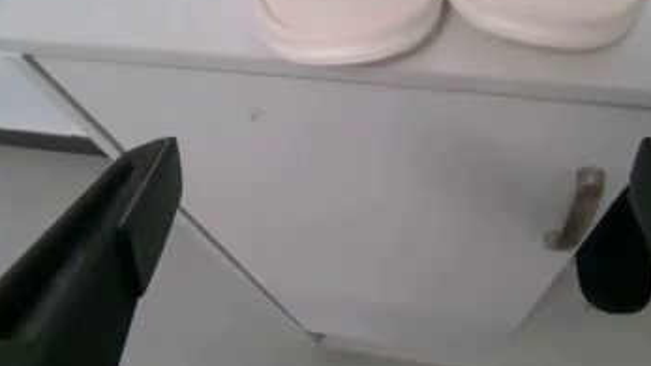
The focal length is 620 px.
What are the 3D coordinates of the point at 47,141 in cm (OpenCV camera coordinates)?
(-50.6, -7.6, 115.0)

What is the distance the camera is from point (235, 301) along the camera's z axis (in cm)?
105.8

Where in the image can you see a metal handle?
(580,209)

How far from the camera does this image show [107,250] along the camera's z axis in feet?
0.324

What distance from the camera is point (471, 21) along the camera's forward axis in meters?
0.214

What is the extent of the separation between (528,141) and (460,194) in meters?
0.064

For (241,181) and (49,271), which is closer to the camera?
(49,271)

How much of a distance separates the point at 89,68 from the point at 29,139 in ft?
3.292

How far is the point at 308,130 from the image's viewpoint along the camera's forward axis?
0.278 m

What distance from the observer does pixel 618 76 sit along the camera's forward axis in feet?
0.696

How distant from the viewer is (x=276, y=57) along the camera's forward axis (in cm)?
23.1

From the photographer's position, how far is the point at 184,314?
1.070 m

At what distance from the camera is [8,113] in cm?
108.5

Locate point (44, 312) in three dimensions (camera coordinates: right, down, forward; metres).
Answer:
(-0.038, 0.018, 0.086)

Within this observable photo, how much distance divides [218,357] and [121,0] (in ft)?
2.876

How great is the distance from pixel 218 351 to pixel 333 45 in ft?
2.982

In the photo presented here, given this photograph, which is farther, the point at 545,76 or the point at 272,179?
the point at 272,179

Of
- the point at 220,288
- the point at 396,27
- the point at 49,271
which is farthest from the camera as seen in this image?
the point at 220,288
